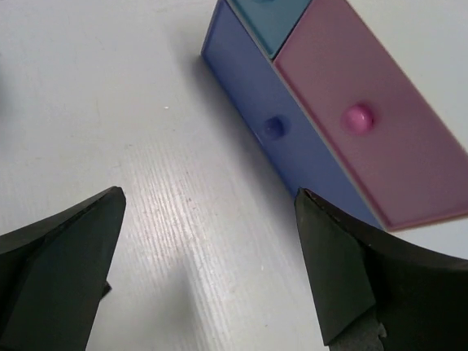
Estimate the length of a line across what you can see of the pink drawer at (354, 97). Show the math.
Actual size ~ 14.8 cm
Endpoints: (298, 25), (447, 217)
Size in pixels = sqrt((447 - 298)**2 + (217 - 25)**2) = 243 px
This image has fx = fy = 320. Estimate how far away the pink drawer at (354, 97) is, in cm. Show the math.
Distance = focal length * actual size / size in pixels = 320 * 14.8 / 243 = 19.5 cm
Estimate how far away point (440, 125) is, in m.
0.161
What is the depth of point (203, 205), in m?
0.274
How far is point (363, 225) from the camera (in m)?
0.099
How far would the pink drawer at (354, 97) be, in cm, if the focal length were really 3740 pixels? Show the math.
Distance = focal length * actual size / size in pixels = 3740 * 14.8 / 243 = 227.8 cm
